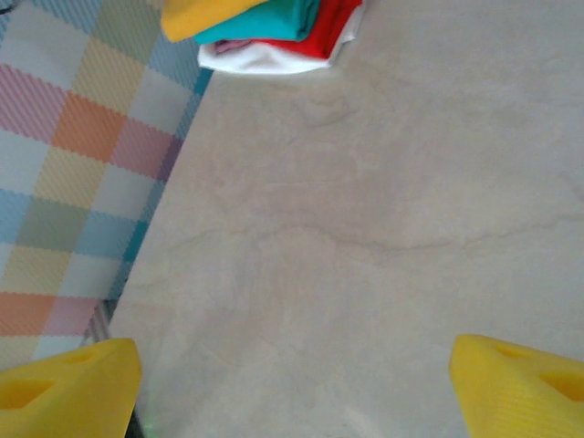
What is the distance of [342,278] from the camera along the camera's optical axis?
30.2 cm

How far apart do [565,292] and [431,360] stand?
0.290ft

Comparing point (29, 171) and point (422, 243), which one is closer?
point (422, 243)

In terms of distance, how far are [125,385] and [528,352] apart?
0.093 meters

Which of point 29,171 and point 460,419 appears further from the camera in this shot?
point 29,171

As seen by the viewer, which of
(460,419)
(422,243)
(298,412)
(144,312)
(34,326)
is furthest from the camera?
(34,326)

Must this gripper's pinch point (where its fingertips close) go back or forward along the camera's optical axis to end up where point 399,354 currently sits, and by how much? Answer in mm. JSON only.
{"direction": "forward", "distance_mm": 159}

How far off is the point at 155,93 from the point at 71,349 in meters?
0.522

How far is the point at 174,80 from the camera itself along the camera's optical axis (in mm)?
623

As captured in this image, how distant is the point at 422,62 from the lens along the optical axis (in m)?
0.296

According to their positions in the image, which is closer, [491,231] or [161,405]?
[491,231]

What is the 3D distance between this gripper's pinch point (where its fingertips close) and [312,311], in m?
0.229

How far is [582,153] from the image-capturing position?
0.203m

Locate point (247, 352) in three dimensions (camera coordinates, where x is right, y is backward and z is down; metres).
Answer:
(-0.041, -0.363, 0.135)

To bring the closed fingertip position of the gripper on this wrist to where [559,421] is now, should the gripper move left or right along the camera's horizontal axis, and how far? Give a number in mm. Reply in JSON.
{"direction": "right", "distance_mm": 42}

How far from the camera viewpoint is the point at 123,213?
2.167 ft

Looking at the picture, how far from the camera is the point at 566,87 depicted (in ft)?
0.712

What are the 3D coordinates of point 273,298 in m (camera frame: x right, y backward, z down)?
(-0.014, -0.355, 0.078)

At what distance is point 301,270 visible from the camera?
337mm

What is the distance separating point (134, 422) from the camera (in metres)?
0.486

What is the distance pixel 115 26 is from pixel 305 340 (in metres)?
0.539

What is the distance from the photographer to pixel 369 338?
0.271 m

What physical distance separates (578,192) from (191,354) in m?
0.406

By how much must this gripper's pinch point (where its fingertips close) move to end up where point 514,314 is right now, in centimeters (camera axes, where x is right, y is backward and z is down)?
(13.1, -11.5, 2.0)

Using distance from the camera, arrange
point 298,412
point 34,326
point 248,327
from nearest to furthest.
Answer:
1. point 298,412
2. point 248,327
3. point 34,326

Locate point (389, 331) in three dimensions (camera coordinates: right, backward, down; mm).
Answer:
(74, -261, 81)

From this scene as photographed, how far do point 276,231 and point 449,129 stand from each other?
18.9cm
